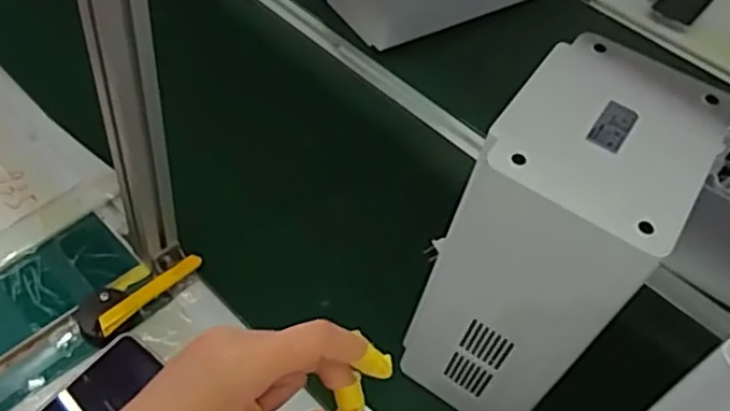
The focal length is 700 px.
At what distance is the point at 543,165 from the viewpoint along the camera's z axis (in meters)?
0.510

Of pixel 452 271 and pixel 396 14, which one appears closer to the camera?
pixel 452 271

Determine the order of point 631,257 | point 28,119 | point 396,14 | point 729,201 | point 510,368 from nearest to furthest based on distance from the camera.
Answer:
point 631,257 < point 510,368 < point 729,201 < point 28,119 < point 396,14

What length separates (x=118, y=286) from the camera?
0.775 m

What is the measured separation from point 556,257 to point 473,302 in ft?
0.481

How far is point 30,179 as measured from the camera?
0.838m

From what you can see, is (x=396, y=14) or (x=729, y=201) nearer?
(x=729, y=201)

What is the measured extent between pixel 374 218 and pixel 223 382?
2.156 ft

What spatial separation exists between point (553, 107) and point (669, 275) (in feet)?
1.248

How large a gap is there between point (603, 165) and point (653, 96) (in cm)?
9.5

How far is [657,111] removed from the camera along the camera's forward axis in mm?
560

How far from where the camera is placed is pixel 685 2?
126.8 centimetres

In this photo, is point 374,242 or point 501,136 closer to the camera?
point 501,136

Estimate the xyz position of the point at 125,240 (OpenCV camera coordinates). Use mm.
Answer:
(-292, 43, 827)

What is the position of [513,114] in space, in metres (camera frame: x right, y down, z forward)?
(0.111, -0.069, 0.535)

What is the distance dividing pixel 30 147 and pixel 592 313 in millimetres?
701

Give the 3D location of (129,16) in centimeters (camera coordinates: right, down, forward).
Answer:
(-19.0, -15.2, 54.4)

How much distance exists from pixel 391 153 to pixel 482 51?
0.954 ft

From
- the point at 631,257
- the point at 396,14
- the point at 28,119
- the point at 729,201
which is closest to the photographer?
the point at 631,257

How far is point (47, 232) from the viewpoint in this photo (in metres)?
0.809

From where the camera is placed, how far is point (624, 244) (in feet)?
1.590

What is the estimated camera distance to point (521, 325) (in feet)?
1.992

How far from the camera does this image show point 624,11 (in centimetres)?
121.3
